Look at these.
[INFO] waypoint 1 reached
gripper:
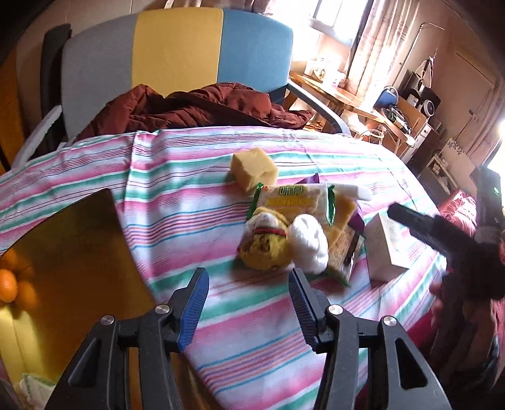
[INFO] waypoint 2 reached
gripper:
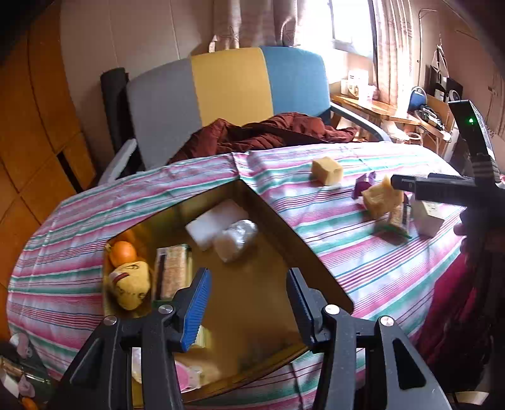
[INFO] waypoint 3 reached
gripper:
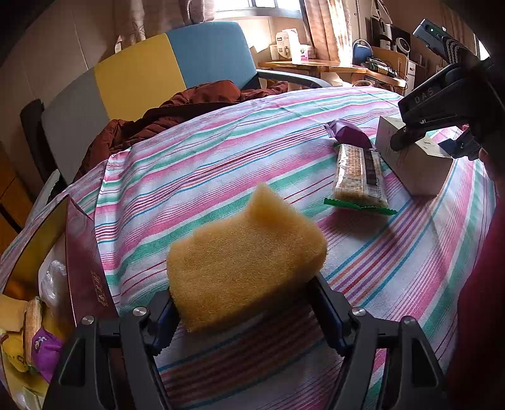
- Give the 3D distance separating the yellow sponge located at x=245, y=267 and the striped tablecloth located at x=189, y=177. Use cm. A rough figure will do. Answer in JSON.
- {"answer_cm": 15}
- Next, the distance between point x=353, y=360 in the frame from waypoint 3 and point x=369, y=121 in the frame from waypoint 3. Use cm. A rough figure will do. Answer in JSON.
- {"answer_cm": 36}
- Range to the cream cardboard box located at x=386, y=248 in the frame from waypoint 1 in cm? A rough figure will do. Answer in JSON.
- {"answer_cm": 22}
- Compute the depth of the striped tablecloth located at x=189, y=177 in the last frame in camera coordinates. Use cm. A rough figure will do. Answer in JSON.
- {"answer_cm": 20}
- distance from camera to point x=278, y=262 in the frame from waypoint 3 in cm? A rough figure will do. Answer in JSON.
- {"answer_cm": 8}
